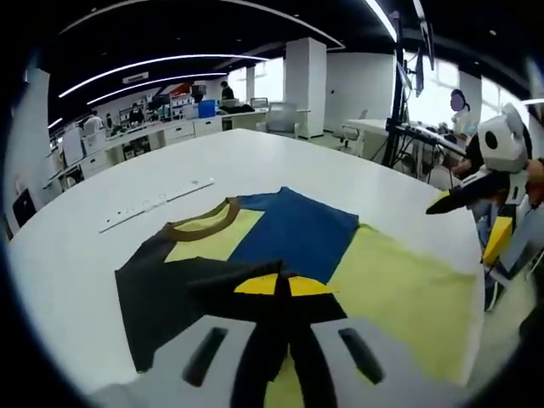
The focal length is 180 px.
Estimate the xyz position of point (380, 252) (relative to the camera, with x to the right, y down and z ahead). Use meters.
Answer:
(0.136, 0.073, 0.209)

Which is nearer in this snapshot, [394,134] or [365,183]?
[365,183]

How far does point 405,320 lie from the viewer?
121 millimetres

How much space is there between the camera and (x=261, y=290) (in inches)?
3.61

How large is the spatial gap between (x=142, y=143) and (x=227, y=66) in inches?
173.96

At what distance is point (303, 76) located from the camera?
11.870 feet

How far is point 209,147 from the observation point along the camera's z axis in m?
0.660

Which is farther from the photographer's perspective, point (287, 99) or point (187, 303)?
point (287, 99)

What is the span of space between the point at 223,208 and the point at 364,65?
538.1 centimetres

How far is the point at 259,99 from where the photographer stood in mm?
4108

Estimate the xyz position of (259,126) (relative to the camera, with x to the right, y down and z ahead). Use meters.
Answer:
(-0.309, -1.103, 2.539)

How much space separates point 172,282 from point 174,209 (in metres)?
0.169

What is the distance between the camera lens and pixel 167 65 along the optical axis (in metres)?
3.830

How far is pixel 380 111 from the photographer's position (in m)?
3.749

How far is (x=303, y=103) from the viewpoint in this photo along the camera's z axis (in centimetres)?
393.4

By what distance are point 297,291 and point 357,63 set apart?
219.25 inches

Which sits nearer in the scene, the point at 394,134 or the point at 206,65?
the point at 394,134

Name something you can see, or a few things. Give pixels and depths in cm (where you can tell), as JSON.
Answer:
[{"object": "long white strip", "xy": [155, 204], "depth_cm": 30.5}, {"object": "garment", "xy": [280, 234], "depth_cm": 24.2}, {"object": "white bench", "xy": [76, 263]}]
